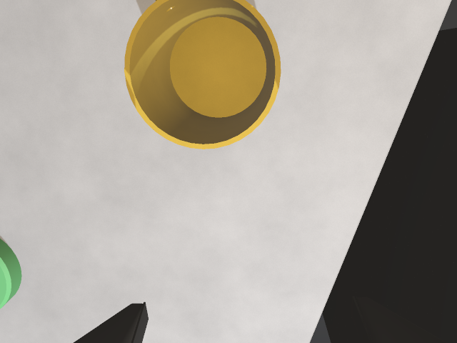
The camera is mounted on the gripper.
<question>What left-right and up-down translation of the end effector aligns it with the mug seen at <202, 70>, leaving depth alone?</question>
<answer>In the plane perpendicular to the gripper's axis, the tool must move to align with the mug seen at <202, 70> by 3.3 centimeters to the left and 5.5 centimeters up.</answer>
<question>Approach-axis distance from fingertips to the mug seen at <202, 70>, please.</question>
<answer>The forward offset of the mug seen at <202, 70> from the gripper's fingertips along the approach axis is 20.7 centimeters.</answer>
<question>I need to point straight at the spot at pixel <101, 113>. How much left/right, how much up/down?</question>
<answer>You point straight at the spot at pixel <101, 113> after moving 12.3 centimeters to the left and 1.7 centimeters up.</answer>
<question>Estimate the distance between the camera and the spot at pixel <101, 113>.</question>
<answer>The picture puts the spot at pixel <101, 113> at a depth of 32.8 centimeters.</answer>
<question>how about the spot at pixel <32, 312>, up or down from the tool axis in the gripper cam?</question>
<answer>In my own camera frame, to point at the spot at pixel <32, 312> I have to go down.</answer>
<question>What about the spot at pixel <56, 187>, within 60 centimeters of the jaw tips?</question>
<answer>yes</answer>
